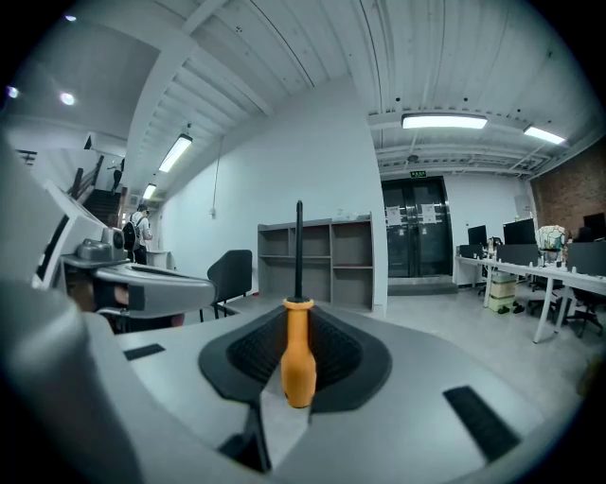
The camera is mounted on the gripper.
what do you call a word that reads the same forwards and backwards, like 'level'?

it's called a palindrome.

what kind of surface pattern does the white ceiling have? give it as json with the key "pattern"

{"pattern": "ridged"}

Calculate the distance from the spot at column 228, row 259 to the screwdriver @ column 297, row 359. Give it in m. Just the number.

1.07

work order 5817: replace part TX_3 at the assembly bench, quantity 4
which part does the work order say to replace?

part TX_3

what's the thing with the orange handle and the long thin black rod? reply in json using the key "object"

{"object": "screwdriver"}

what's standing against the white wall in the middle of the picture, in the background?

it's a grey shelf unit with open compartments.

